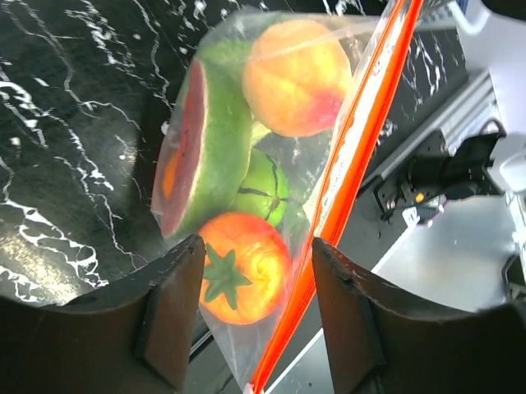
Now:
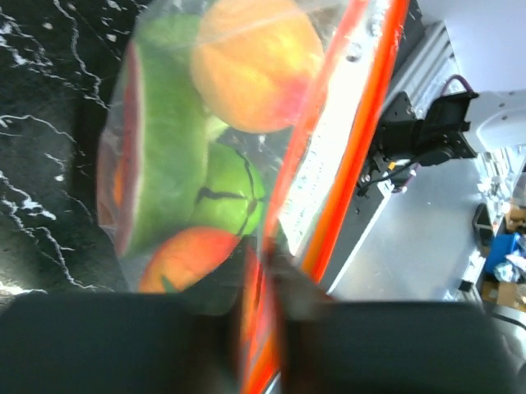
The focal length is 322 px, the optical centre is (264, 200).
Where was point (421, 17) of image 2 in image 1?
[465, 63]
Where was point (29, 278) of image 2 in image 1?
[84, 235]
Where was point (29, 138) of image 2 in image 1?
[106, 121]
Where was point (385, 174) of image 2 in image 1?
[411, 203]
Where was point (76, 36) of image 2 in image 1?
[156, 46]
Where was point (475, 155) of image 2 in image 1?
[500, 194]
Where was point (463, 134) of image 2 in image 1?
[487, 170]
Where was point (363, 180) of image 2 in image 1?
[388, 206]
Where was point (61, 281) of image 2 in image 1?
[107, 243]
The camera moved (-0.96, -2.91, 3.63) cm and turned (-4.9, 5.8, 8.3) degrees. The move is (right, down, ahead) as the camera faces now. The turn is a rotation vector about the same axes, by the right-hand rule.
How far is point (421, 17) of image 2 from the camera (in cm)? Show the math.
Match in image 1: (465, 63)
Lens distortion: small
Without the rotation = (465, 63) rotated by (4.9, -5.8, -8.3) degrees = (407, 12)
Disparity in x = 407 - 421 = -14 px
Pixels from centre = 407 - 264 = 143 px
Depth = (focal length * move right - pixels from centre * move ahead) / disparity = (322 * (-0.96) - 143 * 3.63) / (-14) = (-309.12 - 519.09) / (-14) = -828.21 / (-14) = 59.2 cm
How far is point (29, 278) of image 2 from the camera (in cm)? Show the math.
Match in image 1: (84, 235)
Lens distortion: small
Without the rotation = (84, 235) rotated by (4.9, -5.8, -8.3) degrees = (46, 238)
Disparity in y = 238 - 278 = -40 px
Pixels from centre = 238 - 200 = 38 px
Depth = (focal length * move down - pixels from centre * move ahead) / disparity = (322 * (-2.91) - 38 * 3.63) / (-40) = (-937.02 - 137.94) / (-40) = -1074.96 / (-40) = 26.9 cm
